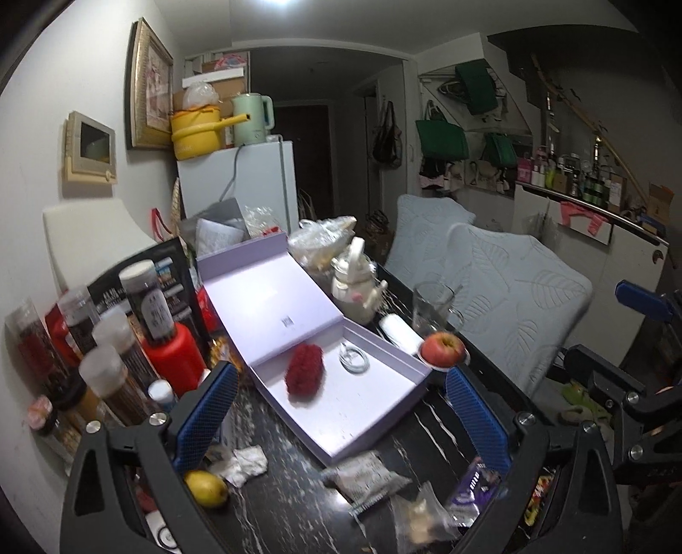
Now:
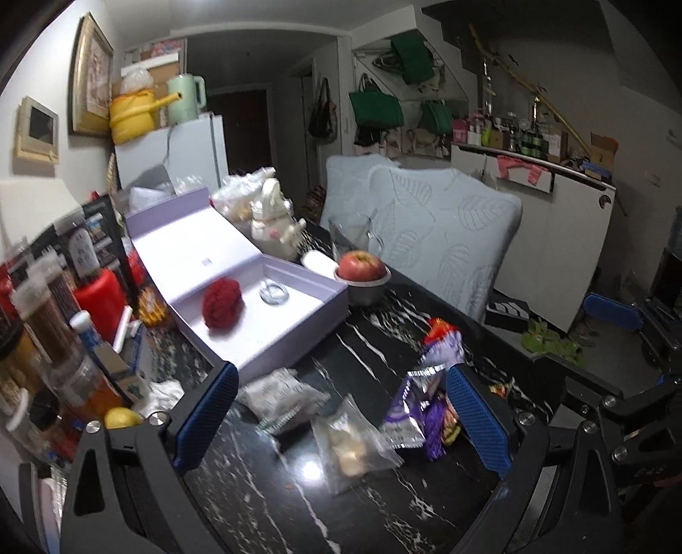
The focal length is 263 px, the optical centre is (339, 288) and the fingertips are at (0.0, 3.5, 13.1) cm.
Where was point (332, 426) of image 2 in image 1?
[412, 509]
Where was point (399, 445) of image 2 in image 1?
[461, 524]
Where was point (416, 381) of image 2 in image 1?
[483, 472]
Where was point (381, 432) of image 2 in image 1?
[448, 512]
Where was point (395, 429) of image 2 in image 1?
[459, 510]
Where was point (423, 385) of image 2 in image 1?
[487, 474]
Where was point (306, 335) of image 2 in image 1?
[391, 418]
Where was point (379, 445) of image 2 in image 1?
[445, 523]
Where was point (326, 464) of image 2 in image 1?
[400, 534]
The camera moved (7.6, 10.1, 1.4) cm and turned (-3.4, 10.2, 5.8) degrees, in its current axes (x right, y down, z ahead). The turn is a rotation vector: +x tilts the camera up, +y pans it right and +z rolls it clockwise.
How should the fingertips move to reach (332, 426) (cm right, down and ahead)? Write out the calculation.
Match in image 1: (412, 509)
Lens distortion: too large to triangulate
Depth: about 23.2 cm
Right of the camera: about -0.7 cm
Down from the camera: about 13.6 cm
Offset = (right, down, depth) - fingertips = (-0.7, 13.6, 23.2) - (0.0, 3.5, 13.1) = (-0.7, 10.1, 10.1) cm
Between the fingers? no
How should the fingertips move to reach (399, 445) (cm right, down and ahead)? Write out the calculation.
Match in image 1: (461, 524)
Lens distortion: too large to triangulate
Depth: about 21.3 cm
Right of the camera: about 5.7 cm
Down from the camera: about 15.0 cm
Offset = (right, down, depth) - fingertips = (5.7, 15.0, 21.3) - (0.0, 3.5, 13.1) = (5.7, 11.5, 8.2) cm
Between the fingers? no
